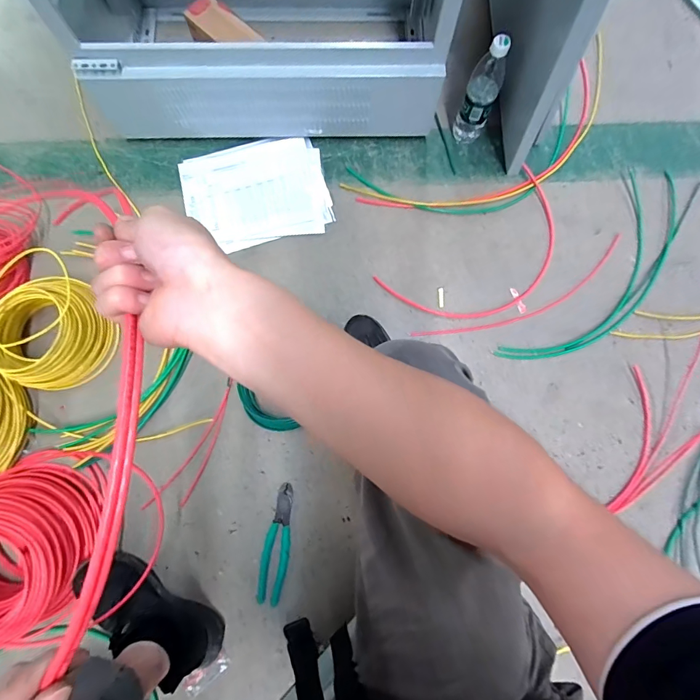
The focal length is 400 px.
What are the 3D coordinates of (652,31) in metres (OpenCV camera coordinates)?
(0.739, -0.776, 0.964)

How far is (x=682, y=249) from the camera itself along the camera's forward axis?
2.796 feet

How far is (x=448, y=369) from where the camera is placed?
11.61 inches

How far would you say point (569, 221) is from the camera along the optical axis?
0.879m

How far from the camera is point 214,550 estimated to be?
28.62 inches

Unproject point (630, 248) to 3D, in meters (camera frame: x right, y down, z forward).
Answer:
(0.603, -0.218, 0.849)

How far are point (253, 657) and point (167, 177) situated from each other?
977 mm

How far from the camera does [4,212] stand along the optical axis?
33.31 inches

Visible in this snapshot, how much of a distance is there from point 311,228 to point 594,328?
641mm

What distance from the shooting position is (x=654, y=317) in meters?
0.828

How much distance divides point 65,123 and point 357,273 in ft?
2.503

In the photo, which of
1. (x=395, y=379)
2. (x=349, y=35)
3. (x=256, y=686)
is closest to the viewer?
(x=395, y=379)

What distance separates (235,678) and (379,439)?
2.346 ft

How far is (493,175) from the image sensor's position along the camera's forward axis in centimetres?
90.0

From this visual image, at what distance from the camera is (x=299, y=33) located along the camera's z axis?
101.8 centimetres

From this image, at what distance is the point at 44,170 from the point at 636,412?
4.506 feet

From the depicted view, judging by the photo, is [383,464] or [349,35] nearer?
[383,464]

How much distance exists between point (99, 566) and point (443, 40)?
874 millimetres

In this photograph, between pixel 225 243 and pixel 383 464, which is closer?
pixel 383 464

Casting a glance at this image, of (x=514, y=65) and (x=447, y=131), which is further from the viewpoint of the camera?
(x=447, y=131)

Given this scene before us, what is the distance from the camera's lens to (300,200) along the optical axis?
886mm

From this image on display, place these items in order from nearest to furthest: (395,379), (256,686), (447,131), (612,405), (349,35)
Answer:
(395,379) < (256,686) < (612,405) < (447,131) < (349,35)

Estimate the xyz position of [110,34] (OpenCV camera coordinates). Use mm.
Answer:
(-496, -654, 818)
